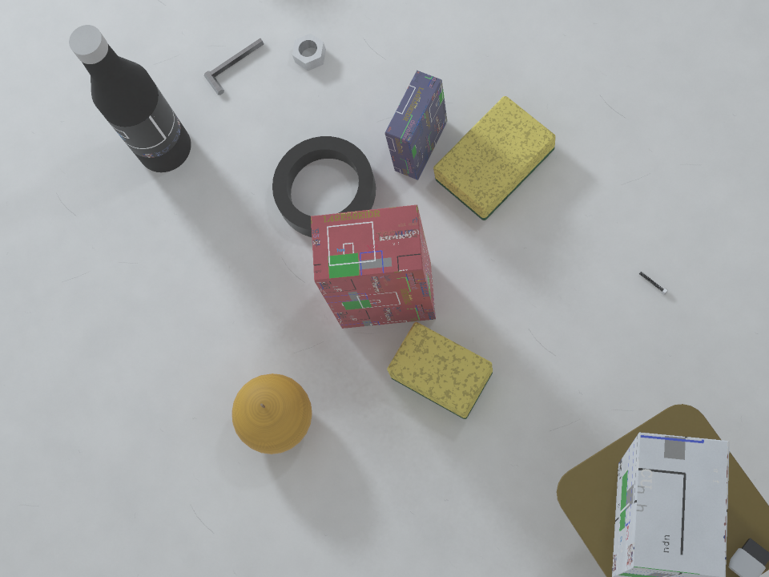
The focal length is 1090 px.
Camera distance of the point at (445, 364)? Reply in plain English.
=> The depth of the point at (445, 364) is 104 cm.
If I drew a straight line from the point at (445, 364) to the box at (416, 125), how long would it be? Reply in plain English.
=> The direct distance between the point at (445, 364) and the box at (416, 125) works out to 23 cm.
Report the depth value at the sponge at (440, 370). Reply in plain English.
=> The sponge at (440, 370) is at a depth of 104 cm.
